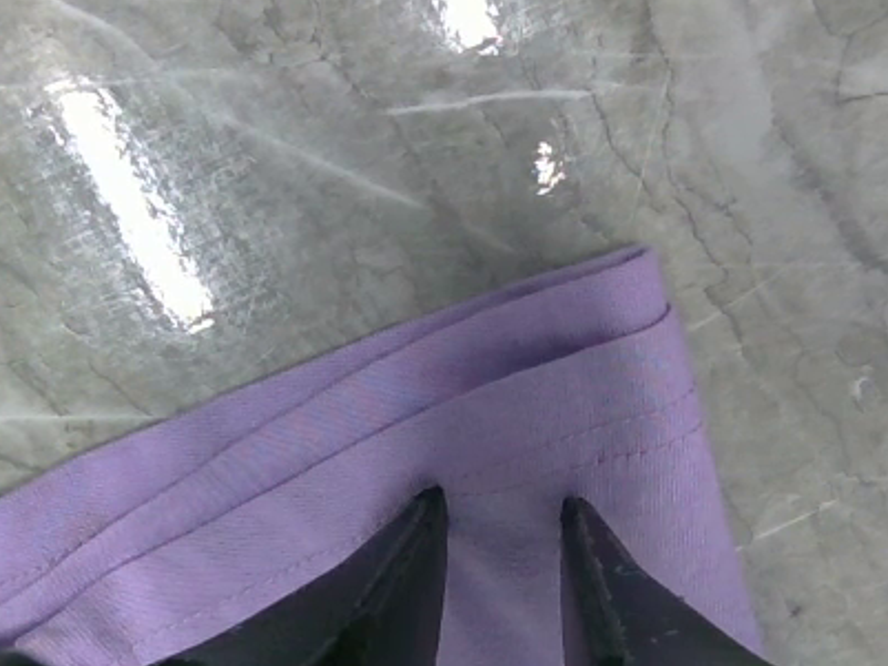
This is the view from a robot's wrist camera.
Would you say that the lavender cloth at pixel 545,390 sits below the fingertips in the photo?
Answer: no
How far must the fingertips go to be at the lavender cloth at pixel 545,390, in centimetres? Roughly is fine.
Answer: approx 2 cm
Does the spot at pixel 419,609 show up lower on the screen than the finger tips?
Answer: yes
